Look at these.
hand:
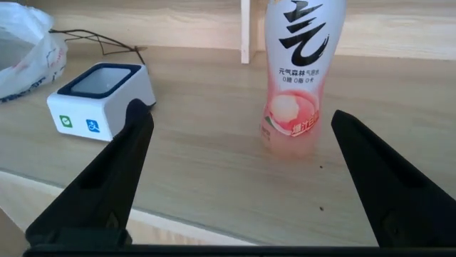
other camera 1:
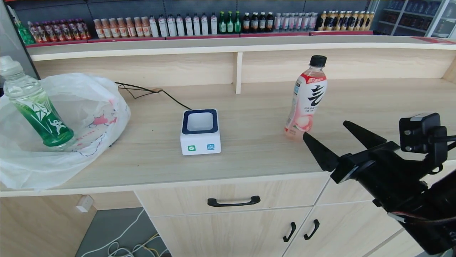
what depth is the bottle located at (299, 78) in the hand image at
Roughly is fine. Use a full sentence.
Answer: The camera sees the bottle located at (299, 78) in the hand image at a depth of 207 millimetres.
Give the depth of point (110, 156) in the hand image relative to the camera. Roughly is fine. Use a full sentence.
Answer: Point (110, 156) in the hand image sits 87 millimetres from the camera.
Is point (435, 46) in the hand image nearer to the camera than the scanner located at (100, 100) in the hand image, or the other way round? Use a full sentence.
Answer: Comparing the scanner located at (100, 100) in the hand image with point (435, 46) in the hand image, the nearer to the camera is the scanner located at (100, 100) in the hand image.
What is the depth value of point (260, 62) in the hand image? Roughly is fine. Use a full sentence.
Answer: In camera coordinates, point (260, 62) in the hand image has a depth of 518 millimetres.
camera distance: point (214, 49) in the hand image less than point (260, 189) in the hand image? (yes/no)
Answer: No
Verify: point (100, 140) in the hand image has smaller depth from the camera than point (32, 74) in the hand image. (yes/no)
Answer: Yes
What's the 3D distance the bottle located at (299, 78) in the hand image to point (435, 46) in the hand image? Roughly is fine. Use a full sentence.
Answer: Taking depth into account, the bottle located at (299, 78) in the hand image and point (435, 46) in the hand image are 453 millimetres apart.
